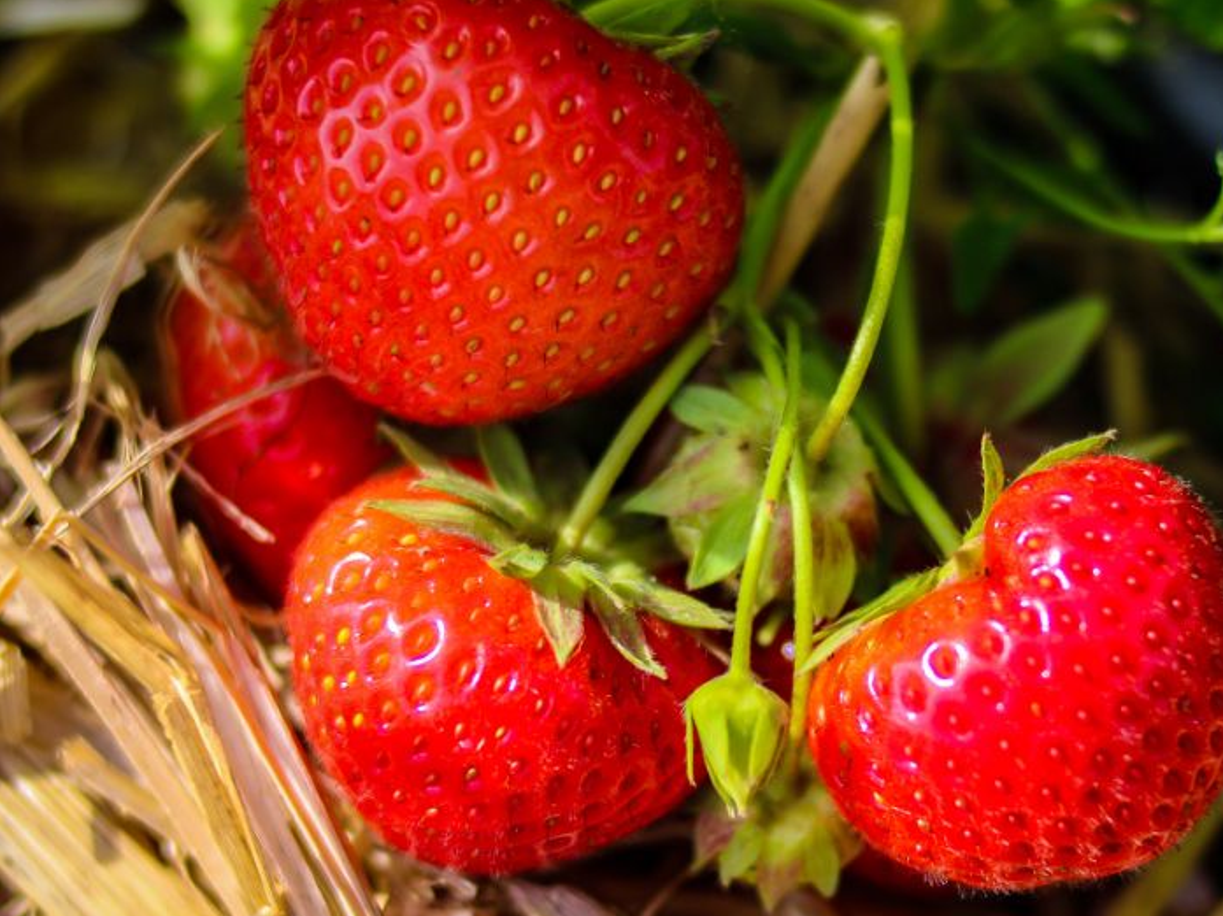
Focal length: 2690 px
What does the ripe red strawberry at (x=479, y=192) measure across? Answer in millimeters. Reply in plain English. To grasp the ripe red strawberry at (x=479, y=192), the gripper must open about 30 millimetres.
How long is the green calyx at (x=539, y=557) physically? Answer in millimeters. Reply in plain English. Judging from the image, the green calyx at (x=539, y=557) is about 28 millimetres long.
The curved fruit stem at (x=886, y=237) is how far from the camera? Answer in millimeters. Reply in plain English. From the lens, the curved fruit stem at (x=886, y=237) is about 191 millimetres away.
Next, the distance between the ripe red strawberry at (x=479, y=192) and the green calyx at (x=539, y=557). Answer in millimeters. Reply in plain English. Between the ripe red strawberry at (x=479, y=192) and the green calyx at (x=539, y=557), the distance is 26 millimetres.
